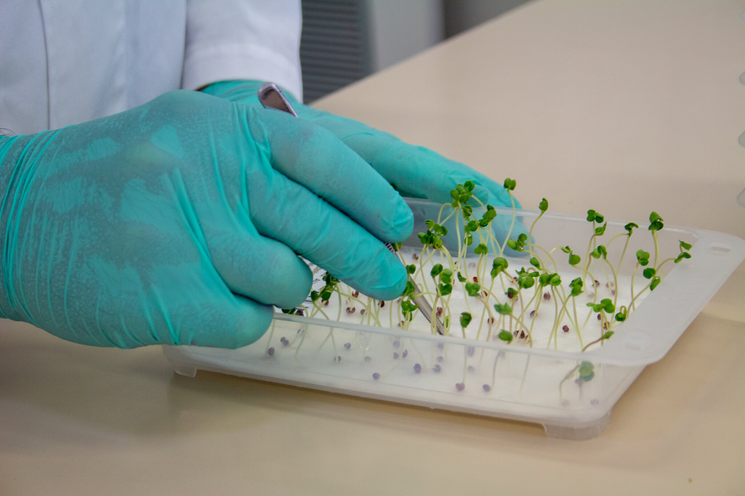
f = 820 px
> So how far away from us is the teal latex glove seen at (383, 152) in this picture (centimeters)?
39.5
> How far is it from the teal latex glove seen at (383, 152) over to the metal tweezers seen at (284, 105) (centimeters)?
6.9
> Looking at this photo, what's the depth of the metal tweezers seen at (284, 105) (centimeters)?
34.1
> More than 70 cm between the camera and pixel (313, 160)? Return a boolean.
False
